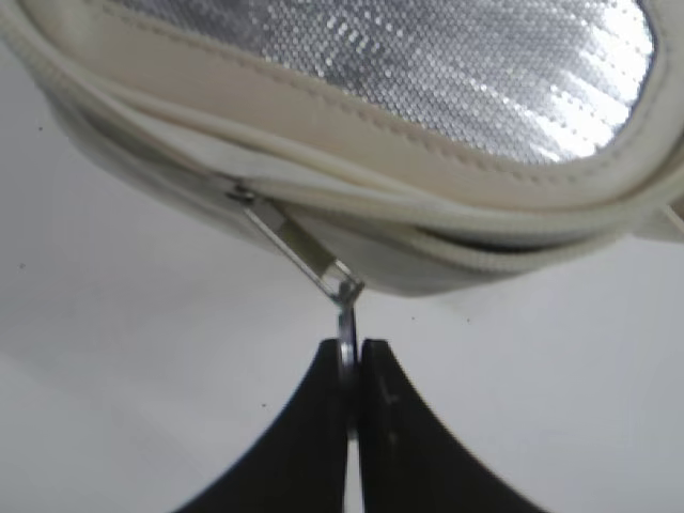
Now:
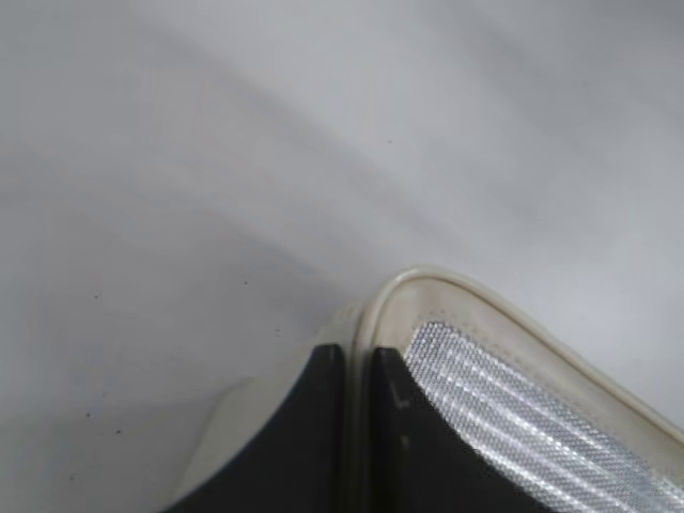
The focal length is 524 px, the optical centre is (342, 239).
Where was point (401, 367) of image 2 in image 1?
on the gripper
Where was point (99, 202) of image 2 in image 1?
out of view
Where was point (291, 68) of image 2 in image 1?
out of view
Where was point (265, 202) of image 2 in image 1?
out of view
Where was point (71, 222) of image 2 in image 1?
out of view
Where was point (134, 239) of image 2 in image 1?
out of view
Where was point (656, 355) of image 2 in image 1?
out of view
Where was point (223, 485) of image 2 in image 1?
on the gripper
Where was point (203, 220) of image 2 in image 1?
out of view
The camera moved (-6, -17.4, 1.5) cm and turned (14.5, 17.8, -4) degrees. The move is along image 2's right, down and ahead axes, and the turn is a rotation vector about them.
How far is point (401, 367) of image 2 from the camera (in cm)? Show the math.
Same point in image 1: it moves with the camera, so can't triangulate
Depth ≈ 10.4 cm
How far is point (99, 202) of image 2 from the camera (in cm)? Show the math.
Same point in image 1: out of view, so can't triangulate
Depth ≈ 25.5 cm
